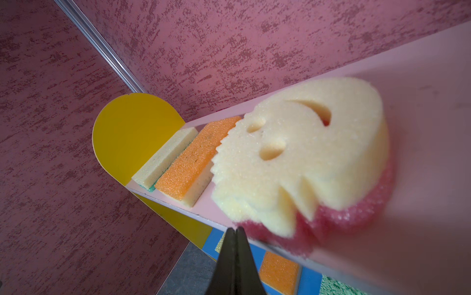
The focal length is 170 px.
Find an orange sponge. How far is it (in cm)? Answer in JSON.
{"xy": [184, 181], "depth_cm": 16.3}
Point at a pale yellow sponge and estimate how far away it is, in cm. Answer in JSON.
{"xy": [303, 155], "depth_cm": 7.4}
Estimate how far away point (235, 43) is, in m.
0.301
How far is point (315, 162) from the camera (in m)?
0.068
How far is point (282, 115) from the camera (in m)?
0.103
